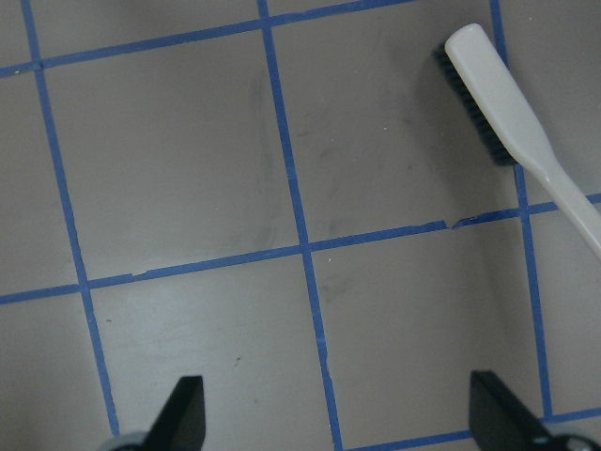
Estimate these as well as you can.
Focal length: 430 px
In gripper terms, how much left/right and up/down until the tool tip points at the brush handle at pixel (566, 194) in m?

0.228 right / 0.064 up

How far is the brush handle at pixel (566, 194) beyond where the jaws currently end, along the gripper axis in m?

0.241

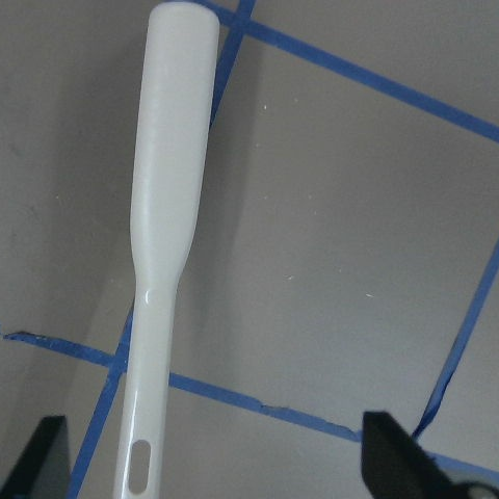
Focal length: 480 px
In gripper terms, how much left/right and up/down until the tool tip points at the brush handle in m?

0.010 left / 0.164 up

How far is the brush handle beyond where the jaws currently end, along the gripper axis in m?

0.107

